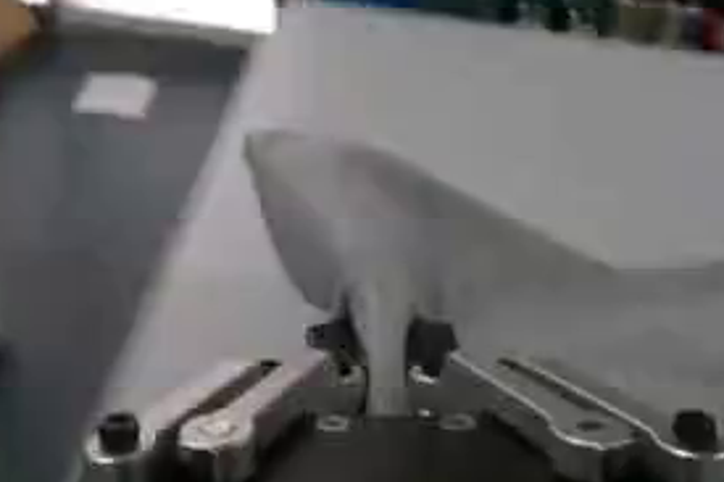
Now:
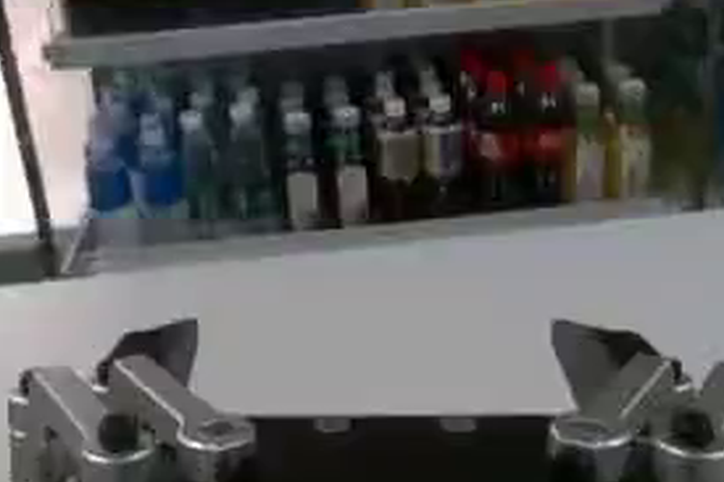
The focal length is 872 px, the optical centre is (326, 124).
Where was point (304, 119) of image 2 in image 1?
out of view
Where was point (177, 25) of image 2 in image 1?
out of view
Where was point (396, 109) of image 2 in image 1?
out of view
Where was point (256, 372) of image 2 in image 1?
out of view
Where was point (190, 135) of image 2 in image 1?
out of view
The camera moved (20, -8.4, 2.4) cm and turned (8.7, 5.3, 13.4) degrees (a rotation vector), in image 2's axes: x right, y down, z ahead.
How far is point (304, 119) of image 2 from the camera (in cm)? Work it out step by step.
In image 1: out of view, so can't triangulate
Depth by eye ≈ 129.3 cm
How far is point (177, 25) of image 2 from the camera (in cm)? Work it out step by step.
In image 1: out of view, so can't triangulate
Depth by eye ≈ 121.3 cm
